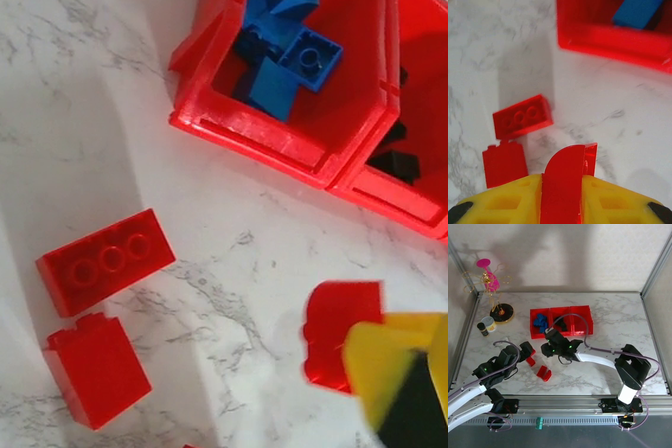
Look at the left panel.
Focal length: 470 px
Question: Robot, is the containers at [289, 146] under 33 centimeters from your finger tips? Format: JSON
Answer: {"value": true}

